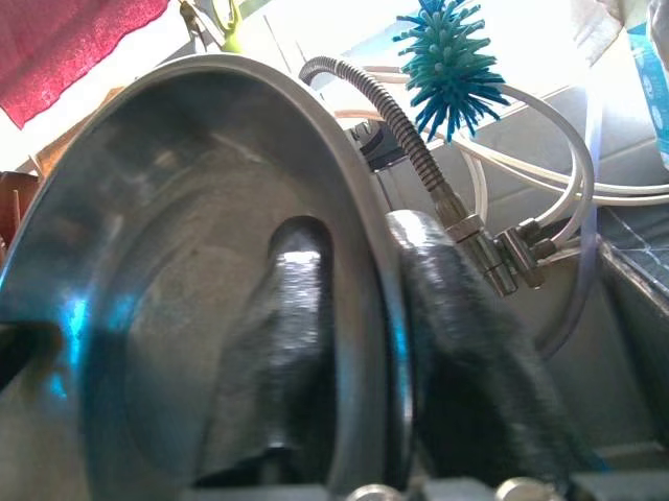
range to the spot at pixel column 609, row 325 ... 38.4 cm
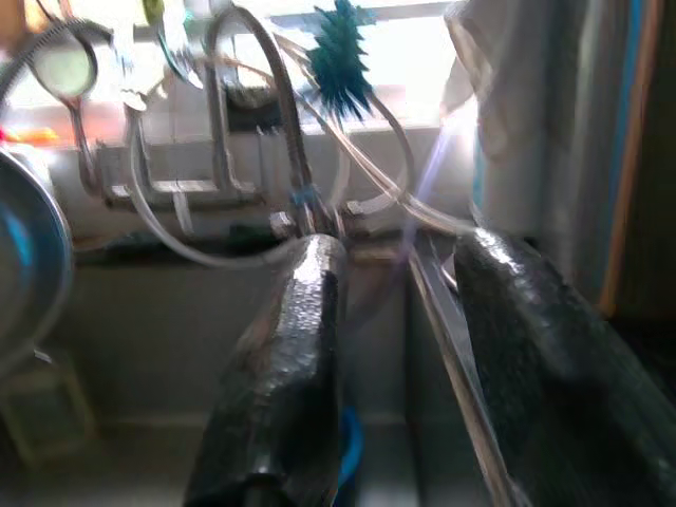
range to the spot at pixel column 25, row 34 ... 49.9 cm
